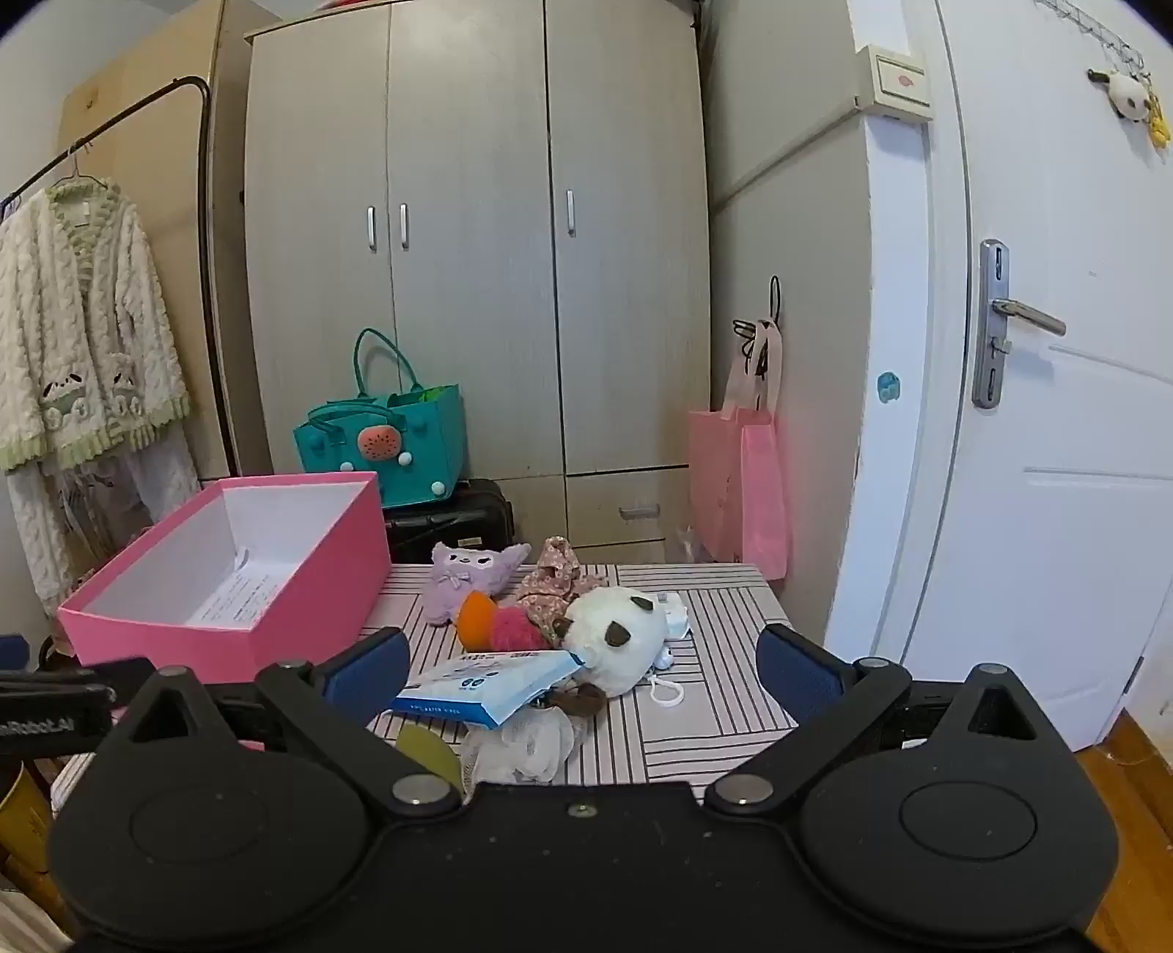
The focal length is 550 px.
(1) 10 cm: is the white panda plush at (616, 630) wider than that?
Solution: Nope.
